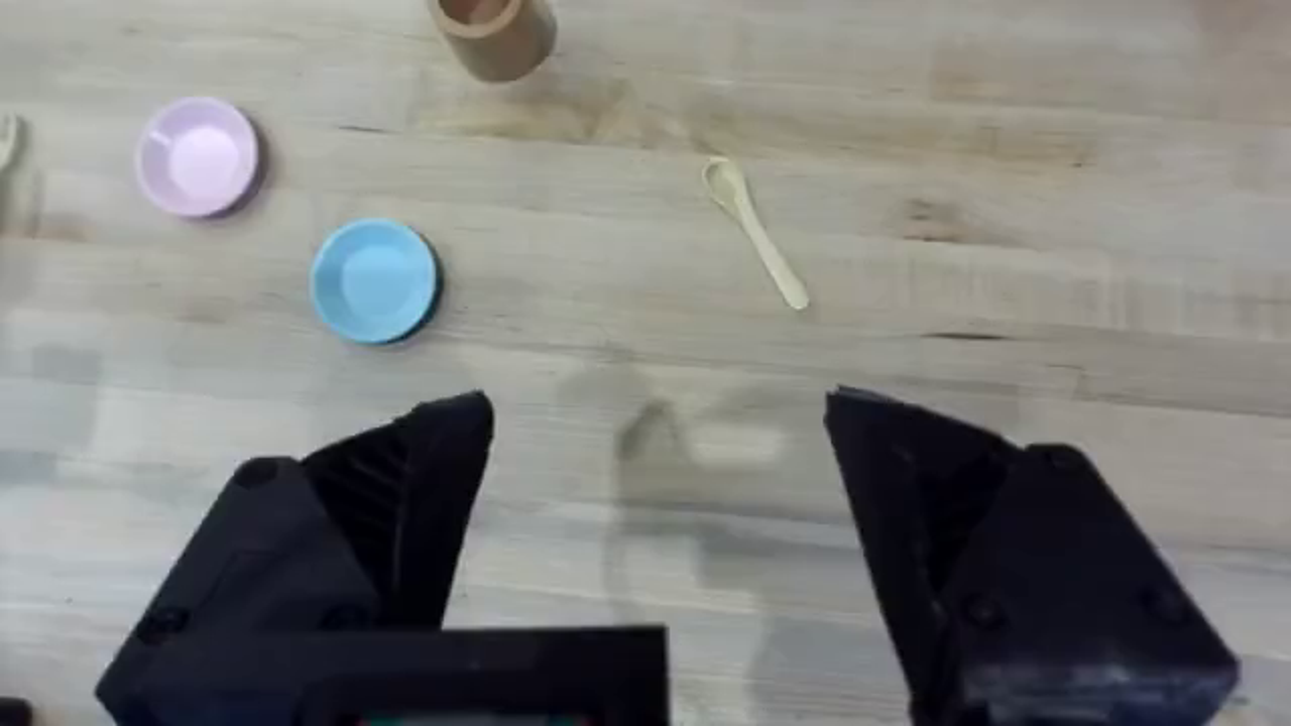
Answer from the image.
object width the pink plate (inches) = 3
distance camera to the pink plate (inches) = 19
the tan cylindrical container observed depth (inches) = 17
